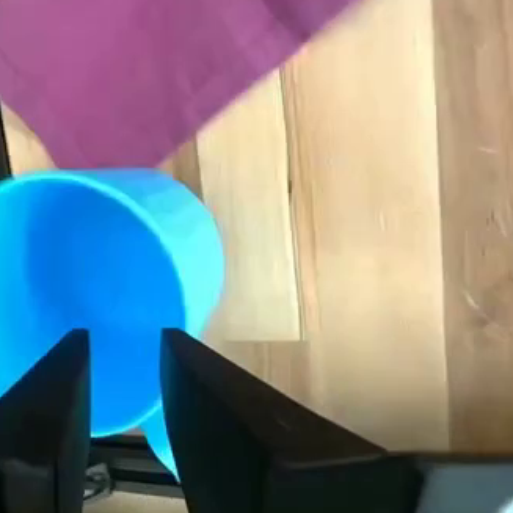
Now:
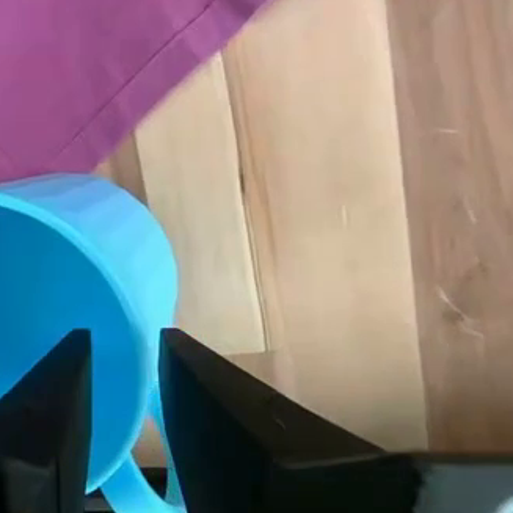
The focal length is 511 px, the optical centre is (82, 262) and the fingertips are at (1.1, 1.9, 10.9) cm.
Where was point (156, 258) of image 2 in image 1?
[206, 248]
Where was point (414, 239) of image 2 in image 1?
[447, 247]
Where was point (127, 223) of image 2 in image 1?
[184, 215]
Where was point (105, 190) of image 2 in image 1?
[167, 184]
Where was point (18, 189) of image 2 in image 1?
[94, 175]
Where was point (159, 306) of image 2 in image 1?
[205, 293]
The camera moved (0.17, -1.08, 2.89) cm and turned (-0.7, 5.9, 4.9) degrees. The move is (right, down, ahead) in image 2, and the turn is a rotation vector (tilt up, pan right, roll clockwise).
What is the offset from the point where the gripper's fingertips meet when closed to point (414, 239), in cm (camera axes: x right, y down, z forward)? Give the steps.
Match in image 1: (447, 247)
Lens distortion: small
Corrected for the turn = (447, 247) rotated by (0.7, -5.9, -4.9) degrees = (370, 215)
Parallax in x = 370 - 414 = -44 px
Pixels from centre = 370 - 82 = 288 px
Depth = (focal length * move right - pixels from centre * move ahead) / parallax = (511 * 0.17 - 288 * 2.89) / (-44) = (86.87 - 832.32) / (-44) = -745.45 / (-44) = 16.9 cm
Right of the camera = (x - centre x) * depth / focal length = (414 - 82) * 16.9 / 511 = 11.0 cm
Down from the camera = (y - centre y) * depth / focal length = (239 - 262) * 16.9 / 511 = -0.8 cm
From the fingertips = (right, down, depth) - fingertips = (11.0, -0.8, 16.9) - (1.1, 1.9, 10.9) = (9.9, -2.7, 6.0) cm
Would the fingertips close on that exact spot? no
